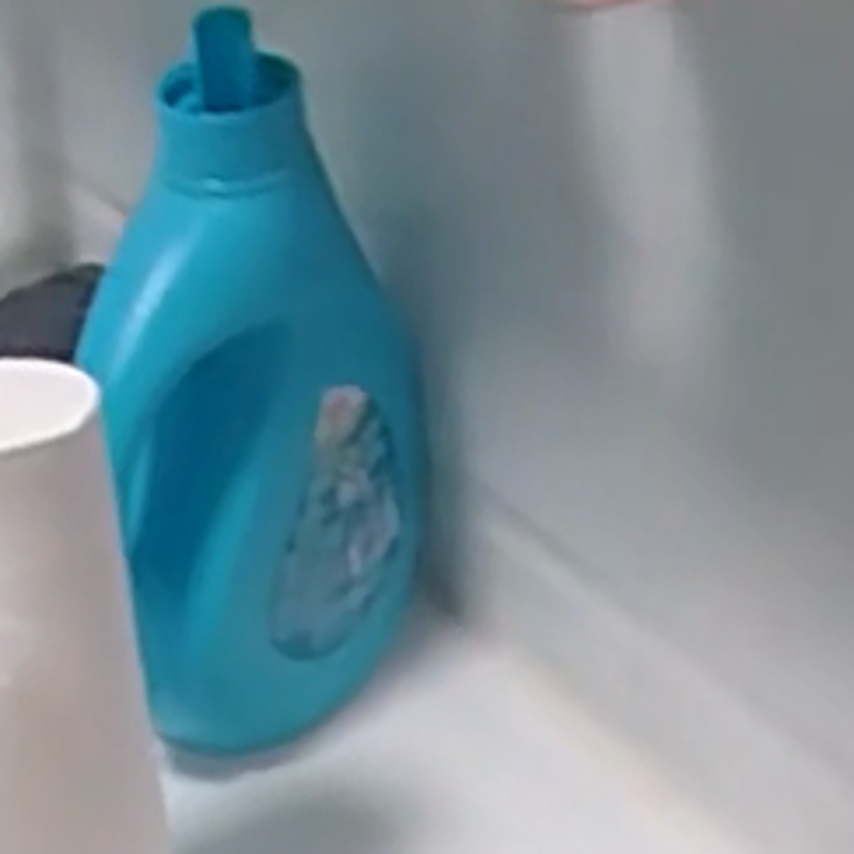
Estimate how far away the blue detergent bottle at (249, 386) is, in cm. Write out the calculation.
Endpoints: (196, 19), (343, 708)
Actual size ≈ 22.5 cm
Apparent size = √((343 - 196)² + (708 - 19)²) = 705 px
Focal length ≈ 1960 px
Distance from the camera = focal length × actual size / apparent size = 1960 × 22.5 / 705 = 62.6 cm
